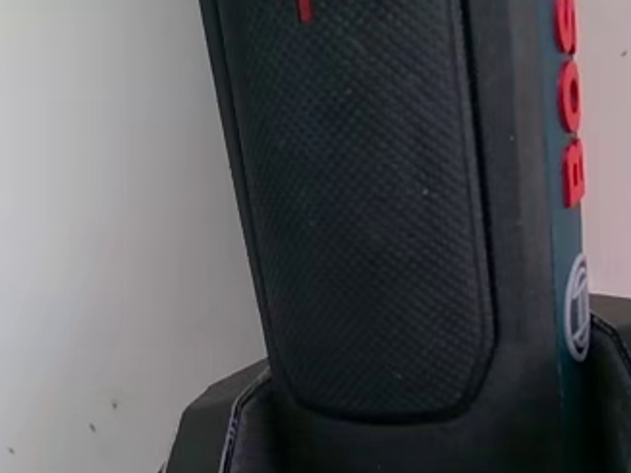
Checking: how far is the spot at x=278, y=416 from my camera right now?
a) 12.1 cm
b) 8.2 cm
b) 8.2 cm
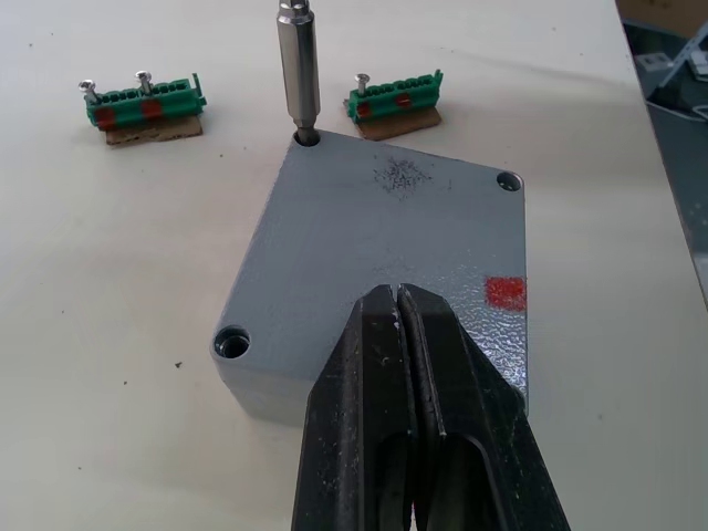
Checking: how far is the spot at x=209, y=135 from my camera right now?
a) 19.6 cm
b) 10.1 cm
a) 19.6 cm
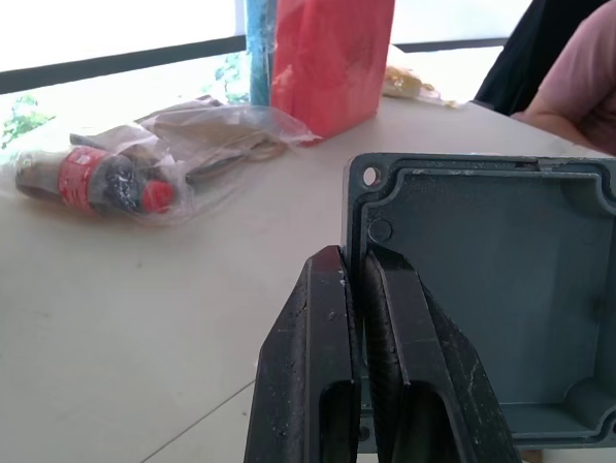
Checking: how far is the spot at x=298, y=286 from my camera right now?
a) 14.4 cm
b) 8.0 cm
b) 8.0 cm
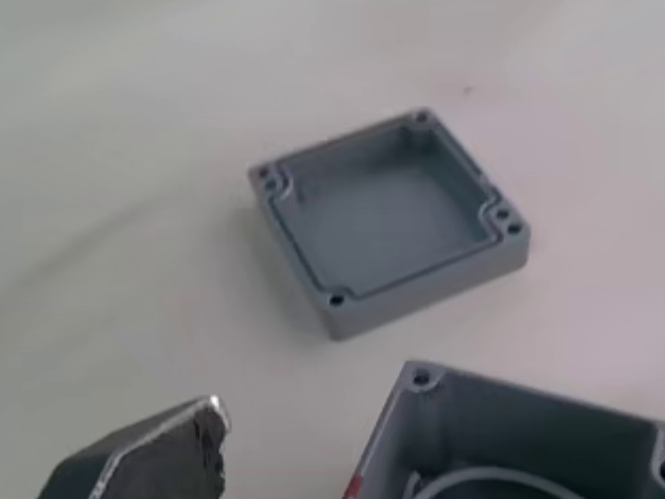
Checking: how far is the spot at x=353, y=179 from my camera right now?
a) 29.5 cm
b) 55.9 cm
a) 29.5 cm
